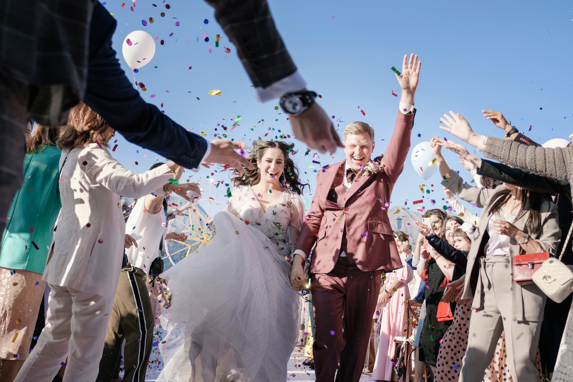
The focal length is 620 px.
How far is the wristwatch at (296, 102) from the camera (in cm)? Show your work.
Edge pixels: (279, 101), (316, 95)
Actual span: about 7.8 cm
Span in pixels = sqrt((316 - 279)^2 + (101 - 95)^2) = 37 px
Distance = focal length * actual span / span in pixels = 620 * 7.8 / 37 = 130.7 cm
